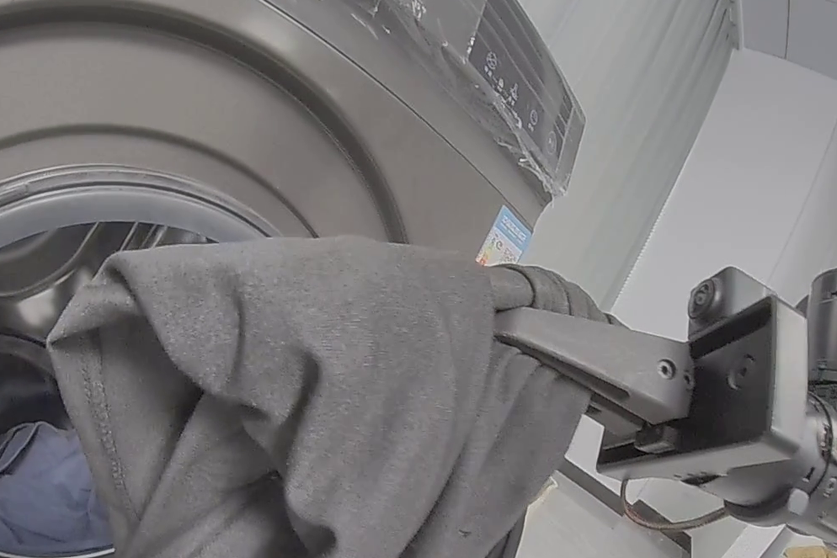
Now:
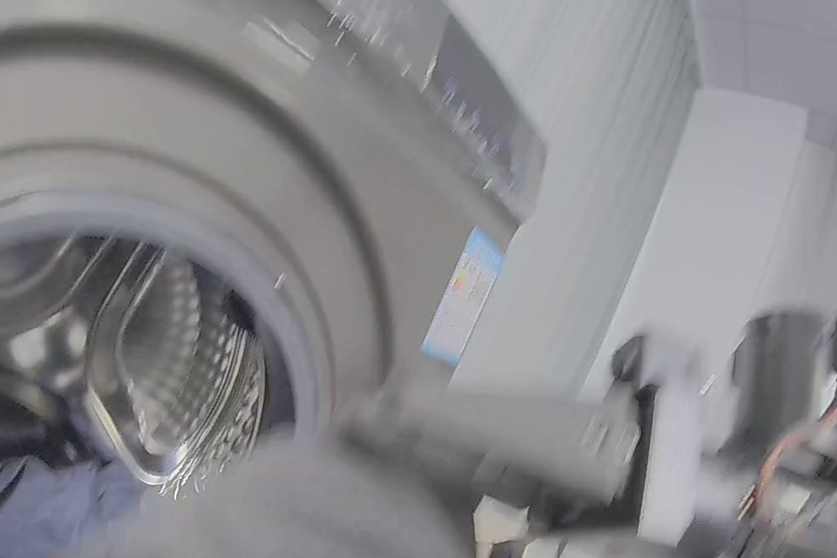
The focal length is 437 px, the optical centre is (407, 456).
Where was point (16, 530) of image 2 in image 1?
[32, 495]
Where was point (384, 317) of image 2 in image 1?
hidden
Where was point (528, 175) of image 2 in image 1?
[563, 150]
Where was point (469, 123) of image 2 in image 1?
[508, 97]
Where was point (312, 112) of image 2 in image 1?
[344, 88]
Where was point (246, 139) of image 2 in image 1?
[272, 117]
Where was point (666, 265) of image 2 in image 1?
[688, 225]
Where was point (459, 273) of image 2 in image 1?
[484, 250]
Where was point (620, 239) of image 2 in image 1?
[643, 195]
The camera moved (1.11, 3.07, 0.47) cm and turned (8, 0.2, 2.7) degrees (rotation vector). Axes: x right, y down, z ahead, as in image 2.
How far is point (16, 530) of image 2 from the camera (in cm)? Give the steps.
In image 1: (32, 495)
Lens distortion: too large to triangulate
Depth by eye ≈ 30.6 cm
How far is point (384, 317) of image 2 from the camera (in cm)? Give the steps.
In image 1: hidden, so can't triangulate
Depth by eye ≈ 32.2 cm
